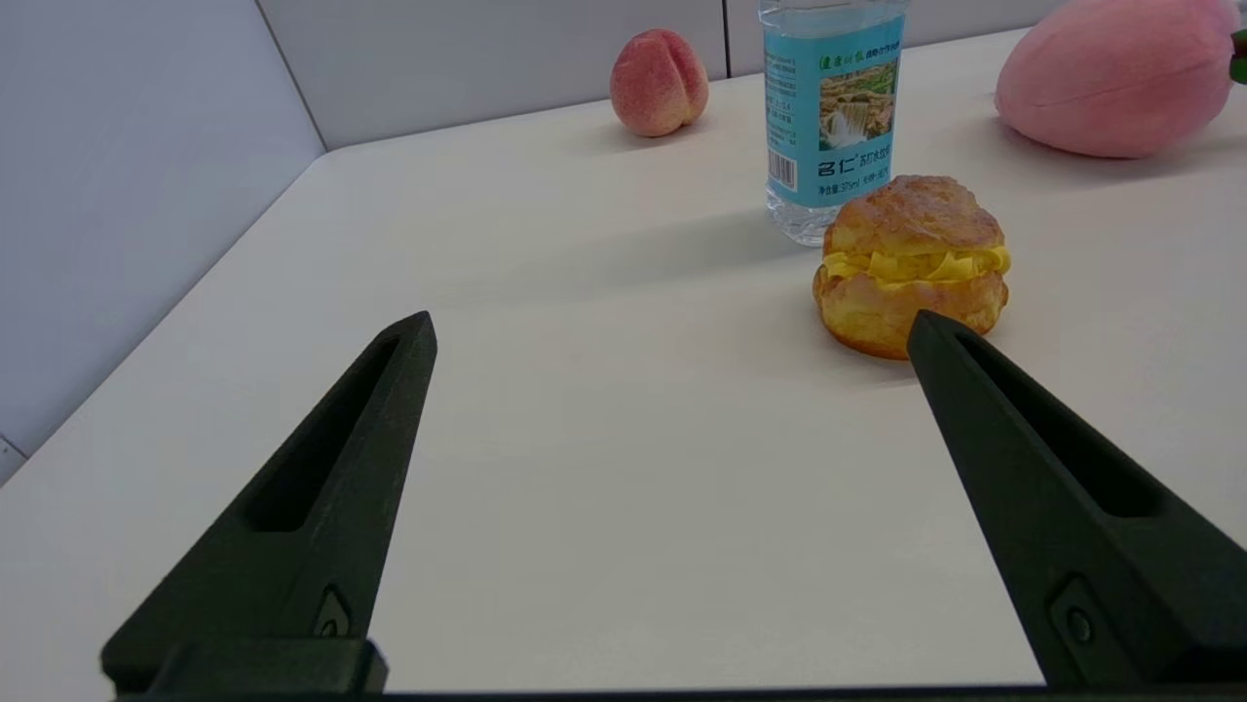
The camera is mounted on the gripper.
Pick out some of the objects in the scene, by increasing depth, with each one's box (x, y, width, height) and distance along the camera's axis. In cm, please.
- clear plastic water bottle: [759, 0, 150, 247], 28.5 cm
- pink plush toy: [996, 0, 243, 158], 32.9 cm
- peach: [610, 28, 99, 108], 47.0 cm

